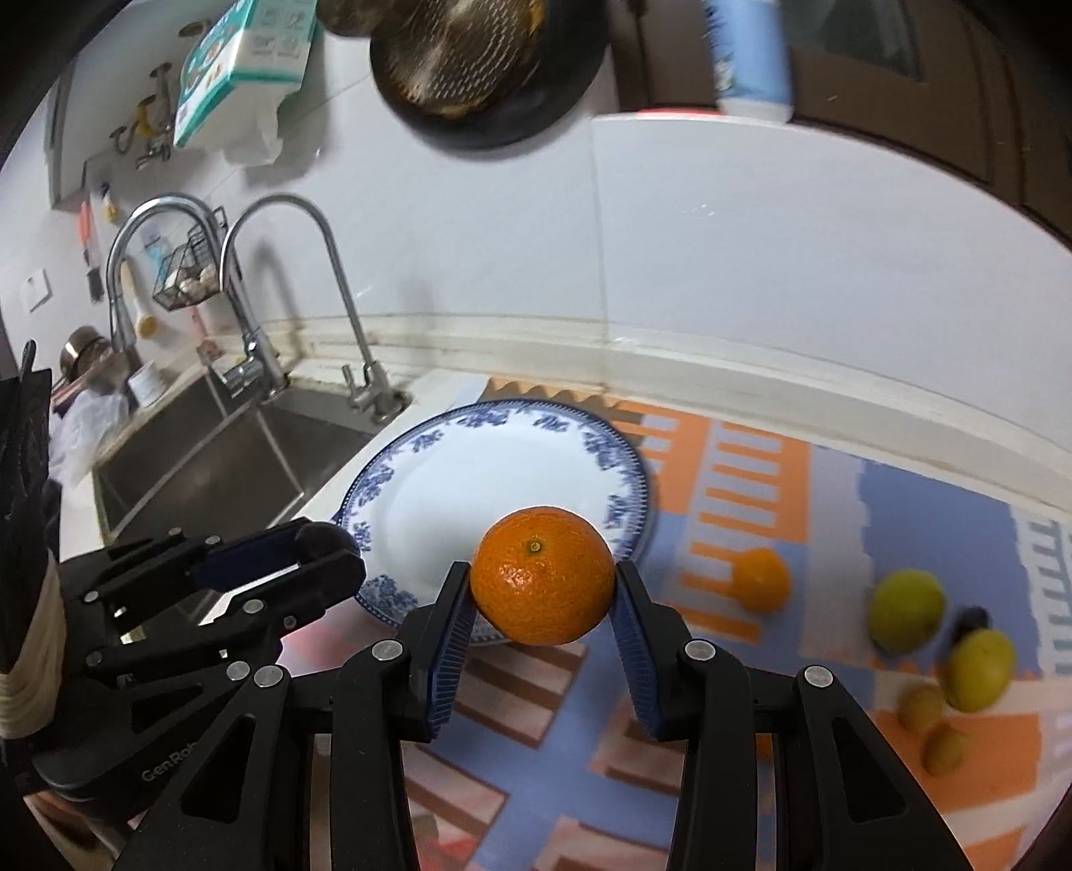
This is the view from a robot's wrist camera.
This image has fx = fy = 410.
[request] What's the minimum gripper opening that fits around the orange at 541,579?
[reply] roughly 4.0 centimetres
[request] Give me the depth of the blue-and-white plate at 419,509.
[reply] roughly 28.1 centimetres
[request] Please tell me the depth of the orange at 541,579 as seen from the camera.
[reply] roughly 10.4 centimetres
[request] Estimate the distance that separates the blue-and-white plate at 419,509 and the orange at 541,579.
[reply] roughly 19.7 centimetres
